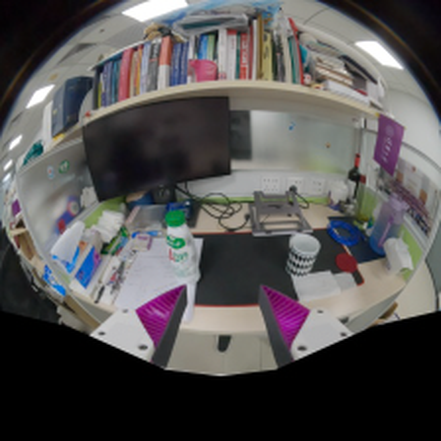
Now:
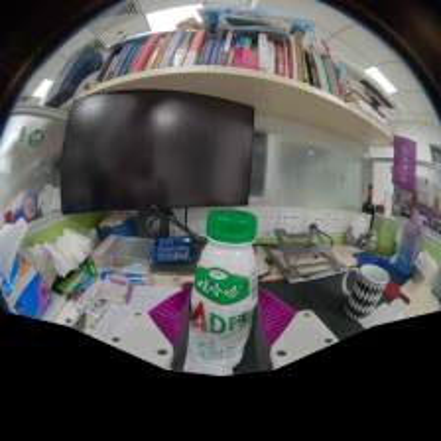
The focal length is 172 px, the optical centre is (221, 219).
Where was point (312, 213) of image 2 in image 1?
[291, 177]
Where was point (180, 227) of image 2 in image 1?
[183, 193]
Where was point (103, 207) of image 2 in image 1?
[127, 191]
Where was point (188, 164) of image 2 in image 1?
[180, 153]
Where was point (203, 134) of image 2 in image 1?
[188, 129]
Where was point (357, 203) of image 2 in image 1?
[345, 169]
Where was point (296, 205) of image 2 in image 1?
[278, 170]
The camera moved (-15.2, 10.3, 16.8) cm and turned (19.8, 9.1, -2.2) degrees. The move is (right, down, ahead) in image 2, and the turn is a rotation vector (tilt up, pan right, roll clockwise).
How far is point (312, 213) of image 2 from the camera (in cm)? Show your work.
In image 1: (291, 177)
Lens distortion: too large to triangulate
Depth by eye ≈ 59.9 cm
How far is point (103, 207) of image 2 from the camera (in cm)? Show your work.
In image 1: (127, 191)
Lens distortion: too large to triangulate
Depth by eye ≈ 36.8 cm
